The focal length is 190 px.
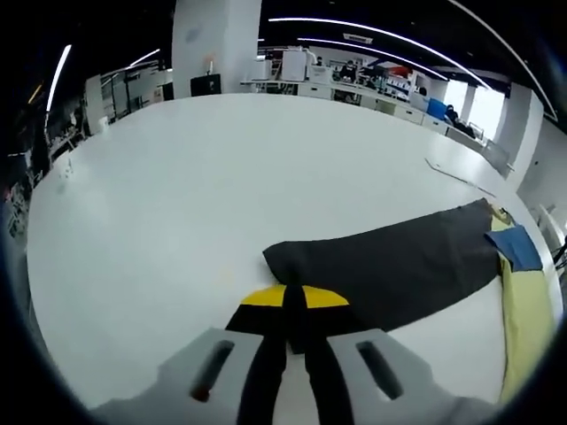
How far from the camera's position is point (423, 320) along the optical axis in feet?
0.371

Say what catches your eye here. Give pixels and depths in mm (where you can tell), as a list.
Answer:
- dark grey sleeve [390, 266]: 155 mm
- thin pale strip [462, 181]
- white tabletop [195, 186]: 249 mm

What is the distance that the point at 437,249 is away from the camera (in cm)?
16.7

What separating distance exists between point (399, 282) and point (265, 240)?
136 millimetres

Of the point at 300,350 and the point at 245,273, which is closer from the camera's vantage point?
the point at 300,350

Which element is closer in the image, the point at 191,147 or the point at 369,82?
the point at 191,147

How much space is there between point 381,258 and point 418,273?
0.045 metres

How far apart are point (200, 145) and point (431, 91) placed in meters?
6.467

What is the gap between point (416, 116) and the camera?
169.6cm

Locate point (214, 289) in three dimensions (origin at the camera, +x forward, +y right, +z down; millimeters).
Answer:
(137, -65, 67)

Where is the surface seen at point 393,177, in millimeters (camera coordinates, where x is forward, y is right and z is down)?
(293, 180, -56)

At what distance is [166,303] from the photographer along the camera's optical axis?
11.7cm

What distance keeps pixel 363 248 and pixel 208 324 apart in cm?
15.4

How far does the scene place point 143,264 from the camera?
0.140 meters

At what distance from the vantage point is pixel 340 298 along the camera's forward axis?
9.5cm

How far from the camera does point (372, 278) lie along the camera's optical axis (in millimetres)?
147

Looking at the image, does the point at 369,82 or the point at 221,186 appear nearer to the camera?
the point at 221,186

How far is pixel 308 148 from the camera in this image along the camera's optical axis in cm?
35.6
